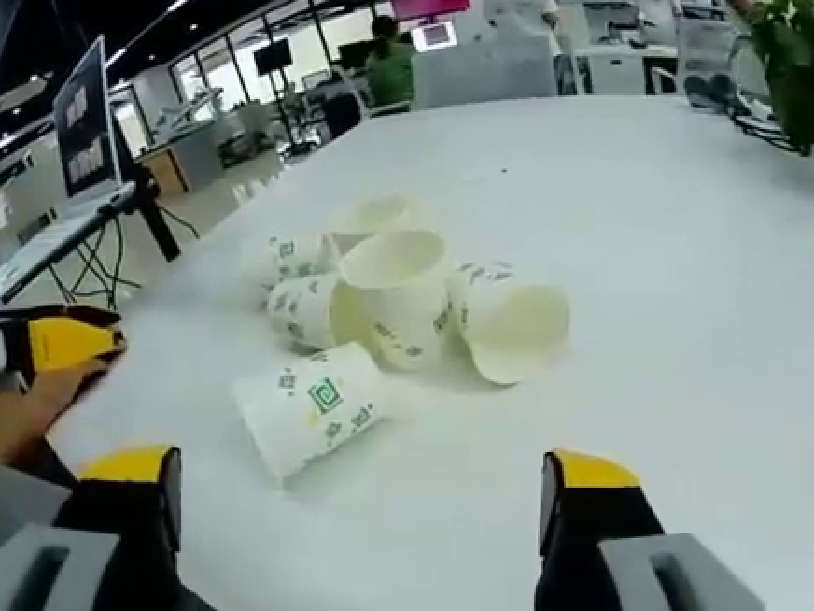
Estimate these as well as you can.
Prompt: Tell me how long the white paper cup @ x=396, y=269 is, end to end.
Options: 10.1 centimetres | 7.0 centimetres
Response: 10.1 centimetres

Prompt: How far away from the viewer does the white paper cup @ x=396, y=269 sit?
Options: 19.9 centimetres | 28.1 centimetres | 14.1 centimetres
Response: 28.1 centimetres

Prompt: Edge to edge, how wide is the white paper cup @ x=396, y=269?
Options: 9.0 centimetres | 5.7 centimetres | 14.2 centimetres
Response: 5.7 centimetres

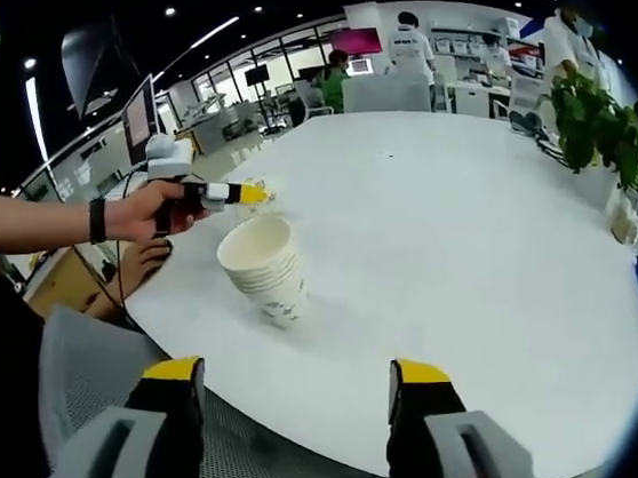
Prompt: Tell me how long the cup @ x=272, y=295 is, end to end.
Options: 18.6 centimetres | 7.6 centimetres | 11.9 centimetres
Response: 11.9 centimetres

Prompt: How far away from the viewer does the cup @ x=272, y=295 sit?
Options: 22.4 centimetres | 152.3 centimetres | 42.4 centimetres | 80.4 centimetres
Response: 22.4 centimetres

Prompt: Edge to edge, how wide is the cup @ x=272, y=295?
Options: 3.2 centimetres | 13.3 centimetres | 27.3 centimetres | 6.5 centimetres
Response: 6.5 centimetres

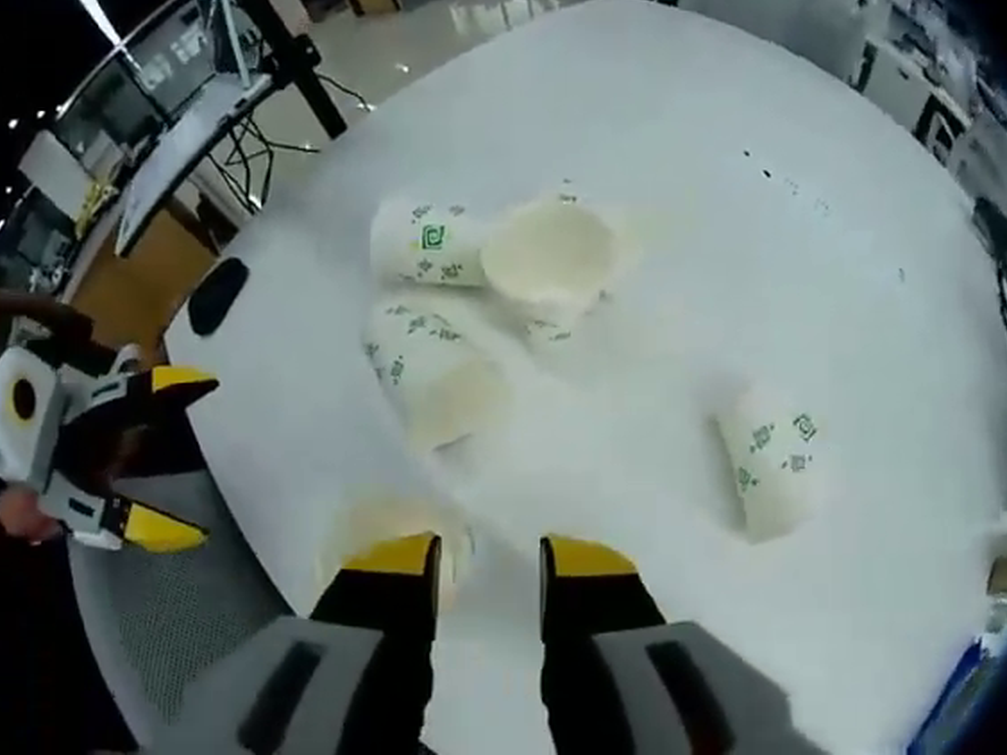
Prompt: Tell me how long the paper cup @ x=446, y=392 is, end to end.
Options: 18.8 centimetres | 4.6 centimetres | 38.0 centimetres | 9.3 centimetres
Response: 9.3 centimetres

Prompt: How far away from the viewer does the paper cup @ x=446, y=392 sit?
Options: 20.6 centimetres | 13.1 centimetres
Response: 20.6 centimetres

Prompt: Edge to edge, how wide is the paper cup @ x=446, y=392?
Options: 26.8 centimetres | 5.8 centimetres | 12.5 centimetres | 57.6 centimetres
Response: 5.8 centimetres

